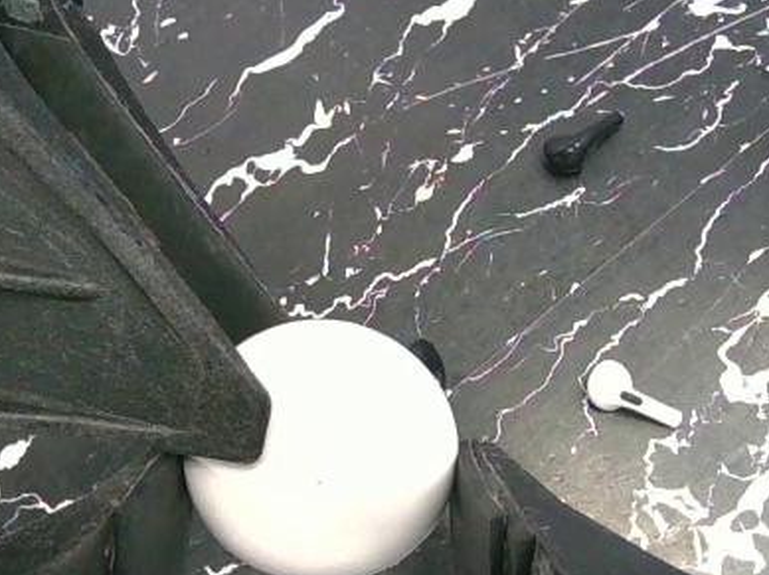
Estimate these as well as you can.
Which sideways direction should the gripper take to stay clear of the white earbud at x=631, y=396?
Left
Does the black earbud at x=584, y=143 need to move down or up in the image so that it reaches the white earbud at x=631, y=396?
Down
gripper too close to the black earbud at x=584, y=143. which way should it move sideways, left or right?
Left
